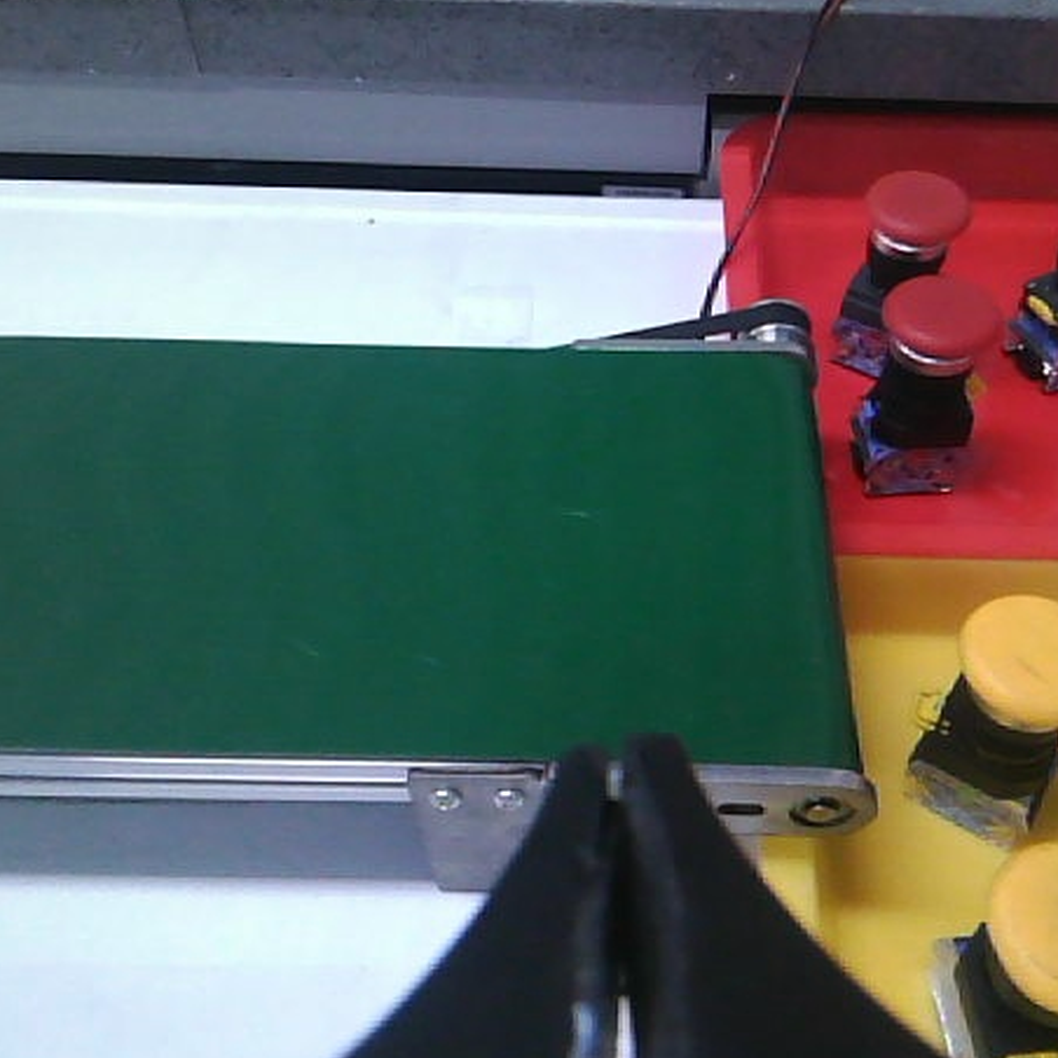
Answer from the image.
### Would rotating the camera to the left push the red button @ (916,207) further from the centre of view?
yes

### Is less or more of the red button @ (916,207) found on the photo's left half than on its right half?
less

